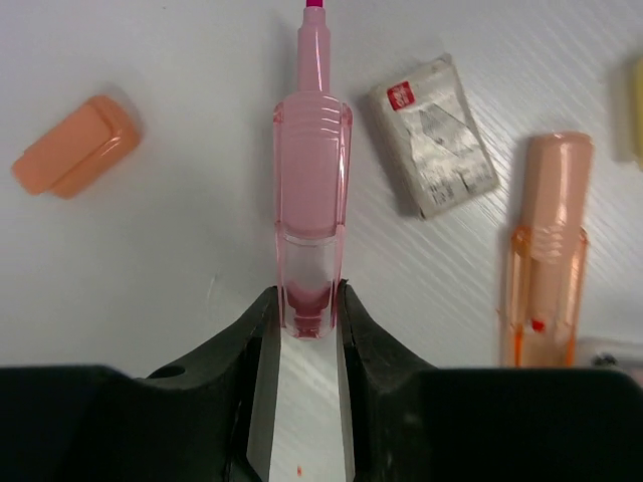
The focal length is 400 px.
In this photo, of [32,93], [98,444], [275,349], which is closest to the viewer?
[98,444]

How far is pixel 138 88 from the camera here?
0.492 ft

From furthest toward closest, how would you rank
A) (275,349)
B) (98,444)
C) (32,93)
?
(32,93), (275,349), (98,444)

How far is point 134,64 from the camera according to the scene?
0.487 ft

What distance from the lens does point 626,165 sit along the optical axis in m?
0.15

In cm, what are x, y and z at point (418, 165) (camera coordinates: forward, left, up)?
(13.9, -3.3, 2.8)

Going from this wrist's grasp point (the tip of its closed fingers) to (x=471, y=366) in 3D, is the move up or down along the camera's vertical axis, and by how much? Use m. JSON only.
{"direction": "down", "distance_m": 0.033}

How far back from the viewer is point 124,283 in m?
0.16

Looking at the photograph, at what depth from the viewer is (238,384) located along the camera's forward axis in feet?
0.24

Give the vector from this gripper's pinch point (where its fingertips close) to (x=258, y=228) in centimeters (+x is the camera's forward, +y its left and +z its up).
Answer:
(1.0, 2.1, 2.5)

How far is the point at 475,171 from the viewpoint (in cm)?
14.1

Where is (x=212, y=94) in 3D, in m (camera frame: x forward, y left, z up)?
(0.150, 0.042, 0.057)

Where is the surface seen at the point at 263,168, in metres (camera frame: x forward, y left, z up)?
(0.155, 0.023, 0.030)

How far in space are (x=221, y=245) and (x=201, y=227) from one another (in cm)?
1.1

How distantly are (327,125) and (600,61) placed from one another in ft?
0.36

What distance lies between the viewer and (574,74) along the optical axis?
0.489 feet

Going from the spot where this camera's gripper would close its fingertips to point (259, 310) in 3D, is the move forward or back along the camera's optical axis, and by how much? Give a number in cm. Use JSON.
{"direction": "back", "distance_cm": 3.4}

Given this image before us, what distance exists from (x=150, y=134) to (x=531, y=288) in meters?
0.16

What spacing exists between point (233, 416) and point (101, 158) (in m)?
0.12

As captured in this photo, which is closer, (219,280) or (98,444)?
(98,444)

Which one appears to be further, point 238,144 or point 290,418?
point 290,418

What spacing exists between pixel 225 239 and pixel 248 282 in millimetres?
20

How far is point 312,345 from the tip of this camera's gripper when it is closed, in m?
0.03

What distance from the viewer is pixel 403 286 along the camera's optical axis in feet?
0.54

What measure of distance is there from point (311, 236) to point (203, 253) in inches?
2.09

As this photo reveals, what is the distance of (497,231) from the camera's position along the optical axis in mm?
160

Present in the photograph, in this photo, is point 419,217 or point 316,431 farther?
point 316,431
